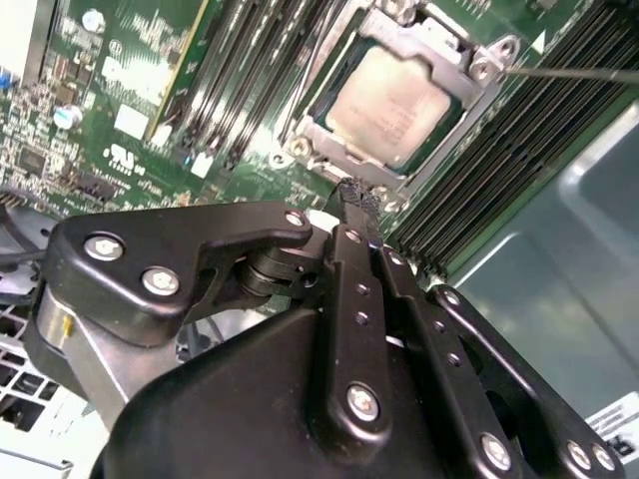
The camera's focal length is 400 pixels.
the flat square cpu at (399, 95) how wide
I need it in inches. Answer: My estimate is 1.7in.
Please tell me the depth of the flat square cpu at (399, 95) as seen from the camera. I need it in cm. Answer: Around 16.7cm.
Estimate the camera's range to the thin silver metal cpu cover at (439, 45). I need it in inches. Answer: Maybe 6.2in.
